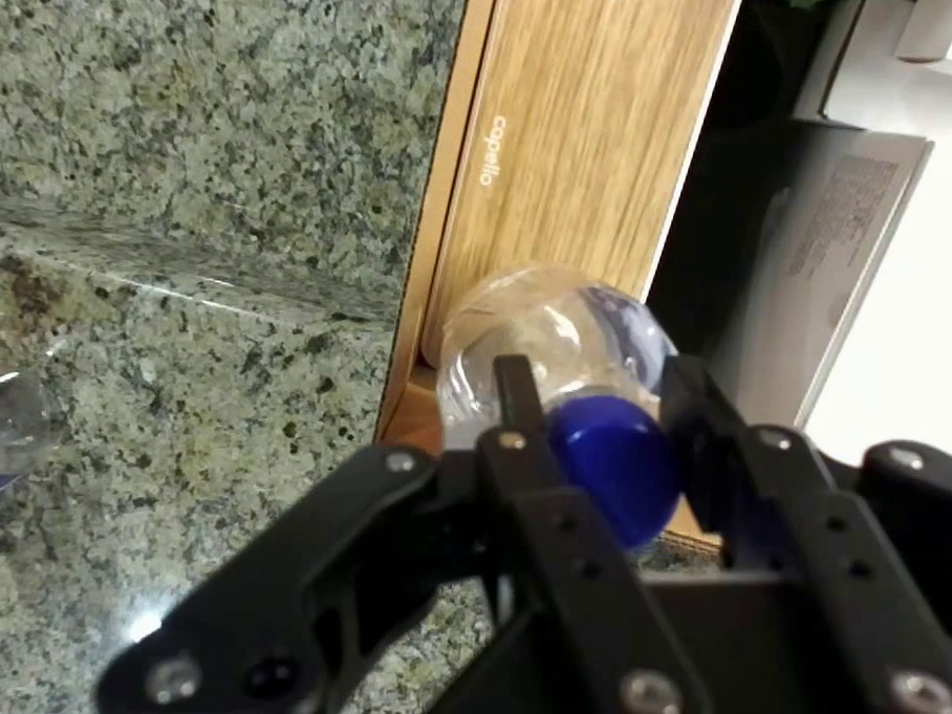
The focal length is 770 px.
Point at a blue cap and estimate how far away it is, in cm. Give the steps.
Pixel: (607, 439)
Edges: (570, 400), (668, 519)
Size in the image = √((668 - 570)² + (519 - 400)²) = 154 px
Actual size ≈ 3.0 cm
Distance = focal length · actual size / size in the image = 770 · 3.0 / 154 = 15.0 cm
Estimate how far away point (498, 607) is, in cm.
11.2
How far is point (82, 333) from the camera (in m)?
0.425
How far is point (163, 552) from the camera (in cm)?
46.3
